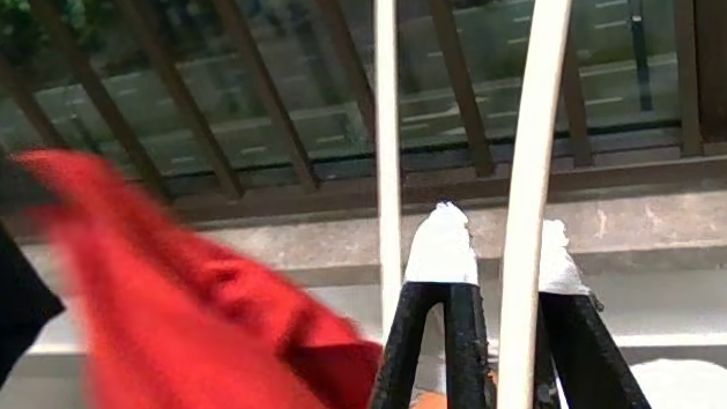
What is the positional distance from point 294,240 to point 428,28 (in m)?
0.353

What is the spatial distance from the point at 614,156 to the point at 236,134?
513 millimetres

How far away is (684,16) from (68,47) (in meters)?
0.766

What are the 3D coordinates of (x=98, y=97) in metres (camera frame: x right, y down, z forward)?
(-0.358, -0.144, 1.078)

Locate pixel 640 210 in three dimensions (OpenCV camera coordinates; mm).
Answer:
(331, 7, 882)

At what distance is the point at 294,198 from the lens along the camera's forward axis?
107.2 centimetres

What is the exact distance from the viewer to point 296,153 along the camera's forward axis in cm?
103.8

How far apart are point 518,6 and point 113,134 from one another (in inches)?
23.81

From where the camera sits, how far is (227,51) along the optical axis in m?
0.992

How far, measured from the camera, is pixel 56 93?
3.688ft

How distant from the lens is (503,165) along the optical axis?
37.48 inches

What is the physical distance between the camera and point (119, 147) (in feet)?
3.772

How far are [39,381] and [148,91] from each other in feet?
2.308

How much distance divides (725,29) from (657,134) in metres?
0.153

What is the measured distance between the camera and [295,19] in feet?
3.075

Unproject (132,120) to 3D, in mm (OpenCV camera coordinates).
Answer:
(-325, -117, 1115)

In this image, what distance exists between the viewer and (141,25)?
988mm

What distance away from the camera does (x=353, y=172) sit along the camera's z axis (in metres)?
1.058
